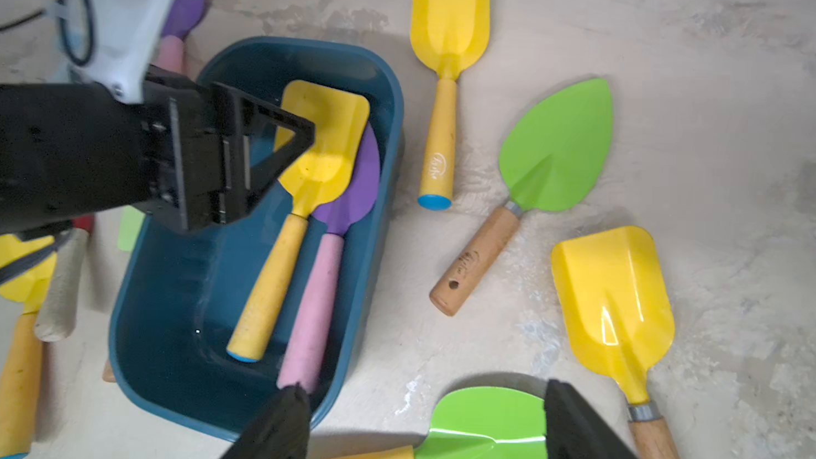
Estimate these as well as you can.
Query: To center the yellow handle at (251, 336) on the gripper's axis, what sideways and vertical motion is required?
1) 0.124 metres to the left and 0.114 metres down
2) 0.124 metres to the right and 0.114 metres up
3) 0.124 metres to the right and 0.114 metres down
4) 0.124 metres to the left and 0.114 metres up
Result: 1) 0.124 metres to the left and 0.114 metres down
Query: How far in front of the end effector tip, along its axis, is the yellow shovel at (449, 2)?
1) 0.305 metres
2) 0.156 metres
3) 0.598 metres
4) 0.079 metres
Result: 1) 0.305 metres
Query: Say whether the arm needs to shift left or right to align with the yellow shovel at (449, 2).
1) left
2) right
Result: 2) right
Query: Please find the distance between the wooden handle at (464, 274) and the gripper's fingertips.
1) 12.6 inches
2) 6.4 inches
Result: 2) 6.4 inches
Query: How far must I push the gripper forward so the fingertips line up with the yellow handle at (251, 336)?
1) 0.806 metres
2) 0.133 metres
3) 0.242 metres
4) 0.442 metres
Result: 2) 0.133 metres
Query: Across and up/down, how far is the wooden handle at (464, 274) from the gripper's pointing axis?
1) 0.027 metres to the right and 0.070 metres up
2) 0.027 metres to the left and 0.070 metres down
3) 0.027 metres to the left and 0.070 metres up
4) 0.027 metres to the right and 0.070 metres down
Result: 4) 0.027 metres to the right and 0.070 metres down
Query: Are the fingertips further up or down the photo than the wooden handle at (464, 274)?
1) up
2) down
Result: 2) down
